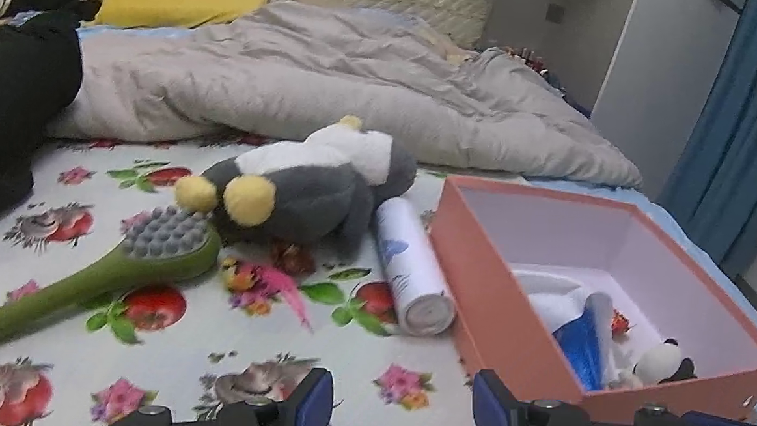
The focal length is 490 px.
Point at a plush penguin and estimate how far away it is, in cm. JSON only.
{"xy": [308, 184], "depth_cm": 48.8}
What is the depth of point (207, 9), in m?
1.463
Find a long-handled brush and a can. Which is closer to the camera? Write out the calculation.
Long-handled brush: at (79, 288), depth ≈ 40.0 cm
Can: at (414, 275), depth ≈ 50.3 cm
Depths: 40.0 < 50.3
Closer: long-handled brush
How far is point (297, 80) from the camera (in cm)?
77.8
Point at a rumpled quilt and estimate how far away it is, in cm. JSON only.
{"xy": [301, 73], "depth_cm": 79.7}
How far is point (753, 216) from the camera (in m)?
1.950
